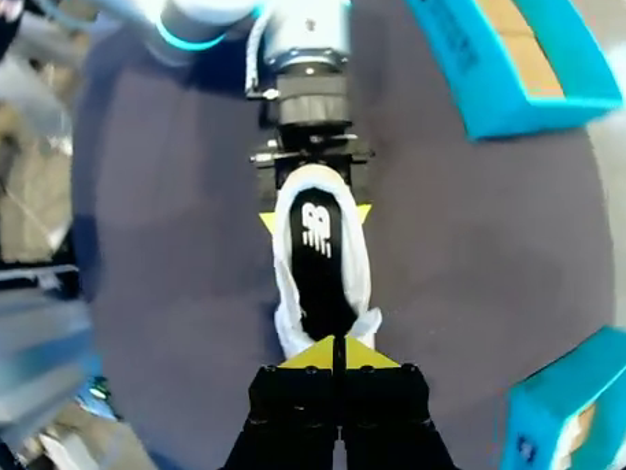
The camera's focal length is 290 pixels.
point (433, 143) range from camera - 14 inches
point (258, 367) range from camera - 14 inches
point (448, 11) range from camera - 11 inches
